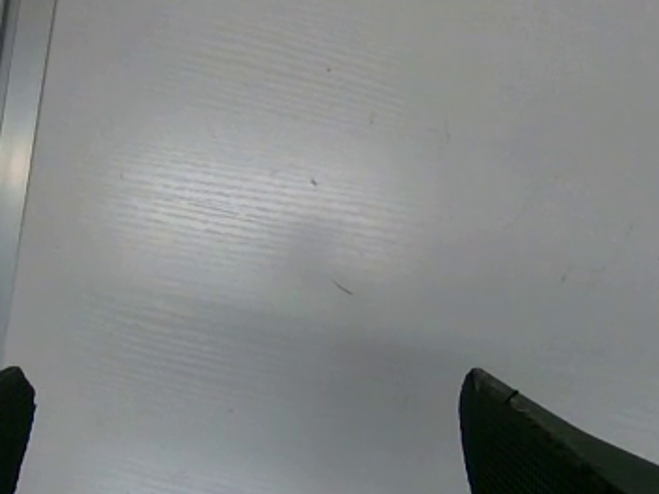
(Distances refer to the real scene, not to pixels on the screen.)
Pixel [308, 446] and pixel [603, 220] are 19.5 cm apart.
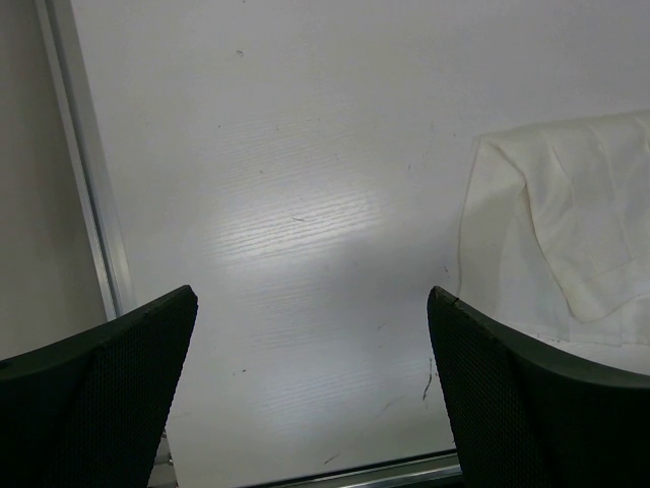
Pixel [69, 264] and pixel [646, 255] are 55.9 cm apart.
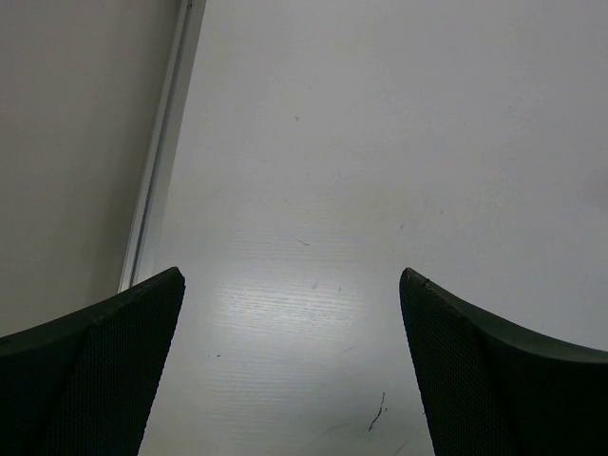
Pixel [167, 139] and pixel [320, 400] are 37.8 cm apart.
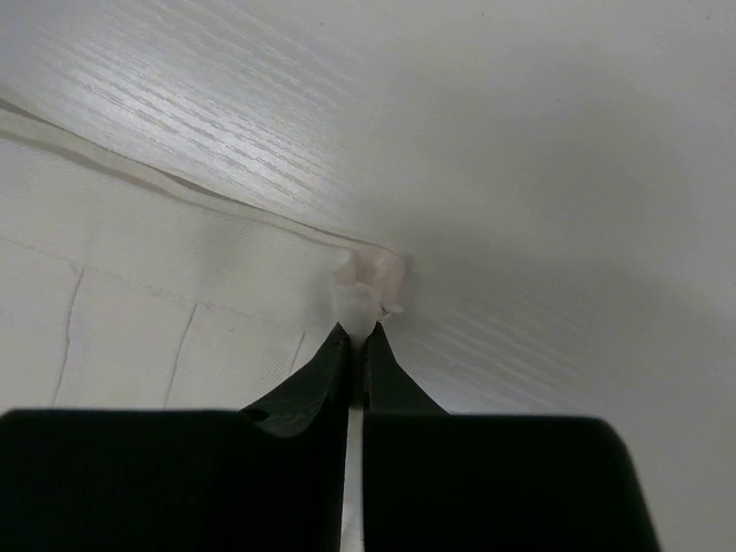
Pixel [145, 153] and pixel [712, 120] are 17.3 cm apart.
